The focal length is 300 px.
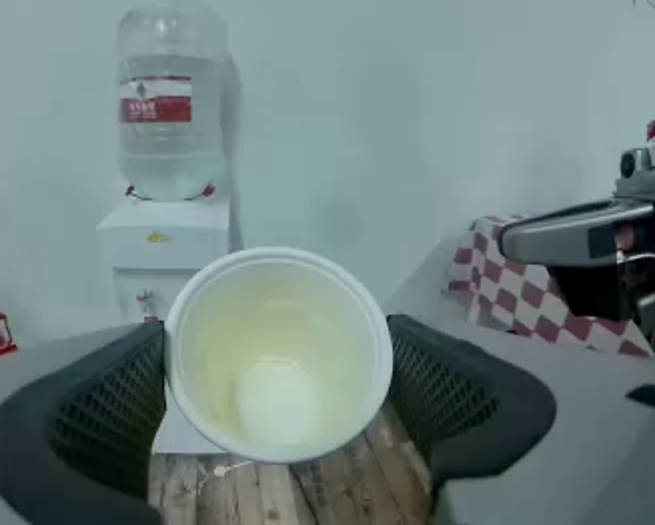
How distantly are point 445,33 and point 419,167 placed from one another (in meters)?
0.484

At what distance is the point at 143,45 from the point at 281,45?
41.5 cm

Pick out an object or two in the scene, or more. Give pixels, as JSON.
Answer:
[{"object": "cup", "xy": [277, 353]}]

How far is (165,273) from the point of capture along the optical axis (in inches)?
24.74

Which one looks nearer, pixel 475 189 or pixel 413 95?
pixel 413 95

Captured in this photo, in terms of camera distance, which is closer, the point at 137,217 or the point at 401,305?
the point at 137,217

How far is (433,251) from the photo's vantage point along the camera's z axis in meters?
1.182

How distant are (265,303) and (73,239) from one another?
3.325 ft

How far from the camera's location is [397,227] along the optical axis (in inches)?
42.59

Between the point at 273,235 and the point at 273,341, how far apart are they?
0.865 meters

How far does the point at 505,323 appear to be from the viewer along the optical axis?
3.425 ft

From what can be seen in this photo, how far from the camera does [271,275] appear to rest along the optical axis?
0.101 meters

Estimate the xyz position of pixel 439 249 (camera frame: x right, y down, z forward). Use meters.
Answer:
(0.437, -0.040, 1.188)

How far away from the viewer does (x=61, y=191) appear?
2.250 feet

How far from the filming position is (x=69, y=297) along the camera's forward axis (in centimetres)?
83.7

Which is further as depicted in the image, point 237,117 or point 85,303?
point 85,303

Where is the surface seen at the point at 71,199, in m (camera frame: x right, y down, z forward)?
(-0.771, -0.149, 0.707)

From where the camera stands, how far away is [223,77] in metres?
0.699
